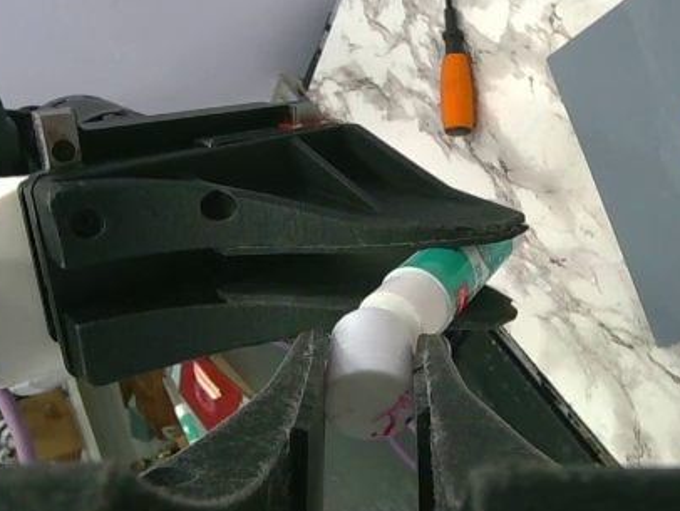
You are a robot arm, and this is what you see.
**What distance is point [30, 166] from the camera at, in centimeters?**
24.4 cm

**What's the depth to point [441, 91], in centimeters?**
52.9 cm

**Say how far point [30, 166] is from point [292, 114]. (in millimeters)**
96 mm

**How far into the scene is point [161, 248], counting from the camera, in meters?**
0.179 m

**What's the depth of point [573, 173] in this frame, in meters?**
0.458 m

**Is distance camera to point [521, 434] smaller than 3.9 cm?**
No

